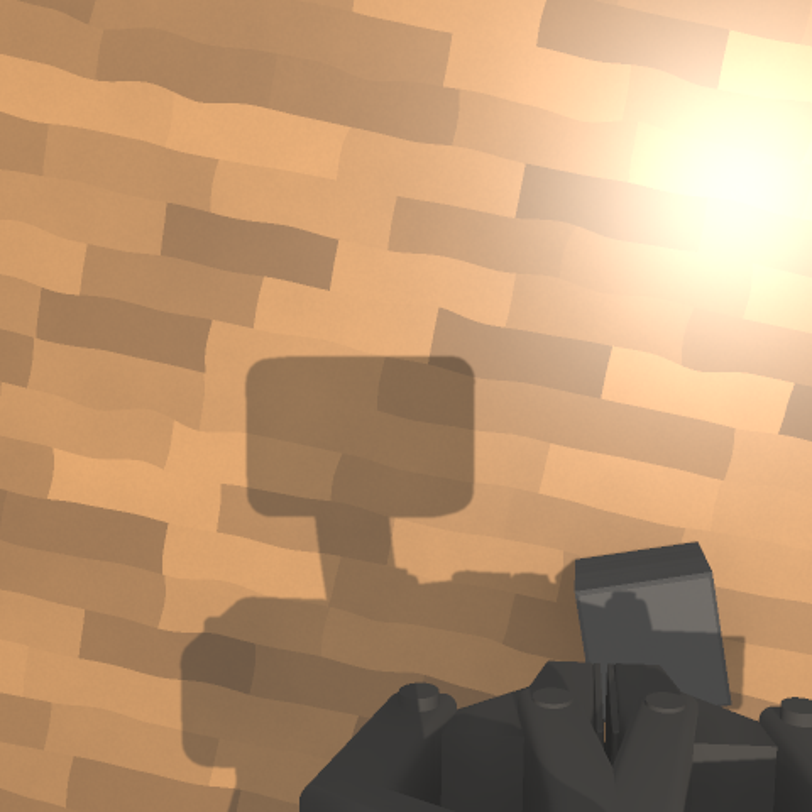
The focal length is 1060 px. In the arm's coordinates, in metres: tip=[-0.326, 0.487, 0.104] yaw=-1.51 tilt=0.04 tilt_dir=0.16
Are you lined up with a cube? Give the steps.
Cube: at (655, 616)
Going straight down, the gripper lands at: (592, 549)
Gap right in the picture ≈ 0.013 m
Gap up in the picture ≈ -0.007 m
Picture right, in the arm's axes = (cos(yaw), sin(yaw)) = (cos(-1.51), sin(-1.51)) = (0.061, -0.998)
Picture up, in the arm's axes = (-sin(yaw), cos(yaw)) = (0.998, 0.061)
Move = gap right × picture right + gap up × picture up = 0.013 × (0.061, -0.998) + (-0.007) × (0.998, 0.061) = (-0.006, -0.013) m
Goal = tip + move = (-0.326, 0.487) + (-0.006, -0.013) = (-0.332, 0.474) m
Length of the move = √((-0.006)² + (-0.013)²) = 0.014 m
Lined up (within 0.02 m)? 0.014 < 0.02, so yes
